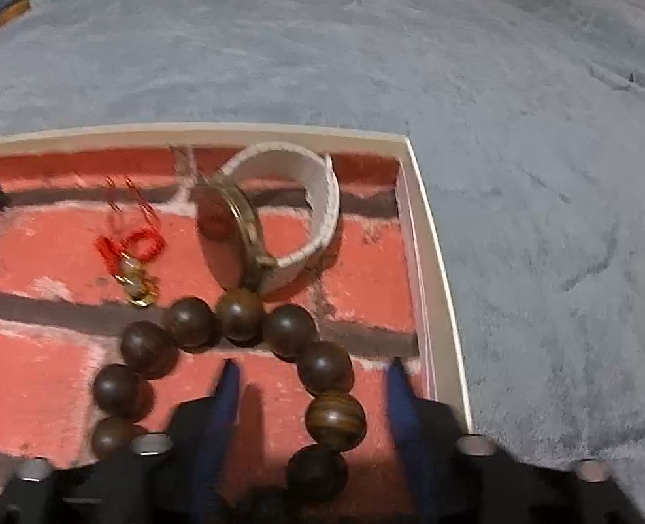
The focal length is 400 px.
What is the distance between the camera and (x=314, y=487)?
10.6 cm

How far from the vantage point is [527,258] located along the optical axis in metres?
0.197

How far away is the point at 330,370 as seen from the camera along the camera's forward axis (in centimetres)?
13.4

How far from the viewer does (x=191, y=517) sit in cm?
6.1

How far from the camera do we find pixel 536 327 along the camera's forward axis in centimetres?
16.9

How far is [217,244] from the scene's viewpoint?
0.526ft

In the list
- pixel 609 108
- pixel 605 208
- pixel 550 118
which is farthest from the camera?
pixel 609 108

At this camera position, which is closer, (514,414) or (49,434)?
(49,434)

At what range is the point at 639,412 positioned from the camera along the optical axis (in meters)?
0.136

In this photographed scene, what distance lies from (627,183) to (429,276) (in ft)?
0.786

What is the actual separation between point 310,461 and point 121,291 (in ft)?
0.366

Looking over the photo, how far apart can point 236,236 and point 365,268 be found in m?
0.062

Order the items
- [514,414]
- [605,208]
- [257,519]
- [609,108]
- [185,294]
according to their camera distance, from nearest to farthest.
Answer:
1. [257,519]
2. [514,414]
3. [185,294]
4. [605,208]
5. [609,108]

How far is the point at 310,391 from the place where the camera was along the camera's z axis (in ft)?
0.453

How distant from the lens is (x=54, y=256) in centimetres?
17.4

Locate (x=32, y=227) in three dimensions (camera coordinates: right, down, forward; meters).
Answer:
(-0.164, -0.021, 0.186)

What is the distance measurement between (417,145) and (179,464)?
0.783 feet

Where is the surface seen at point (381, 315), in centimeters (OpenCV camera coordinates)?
(2.4, 2.2, 16.5)

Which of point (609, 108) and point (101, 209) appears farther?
point (609, 108)

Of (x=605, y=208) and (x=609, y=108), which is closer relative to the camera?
(x=605, y=208)

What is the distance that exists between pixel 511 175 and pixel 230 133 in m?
0.179

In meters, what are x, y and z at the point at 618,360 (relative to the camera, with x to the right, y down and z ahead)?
(0.146, 0.047, 0.155)

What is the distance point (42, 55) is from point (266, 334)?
0.513m
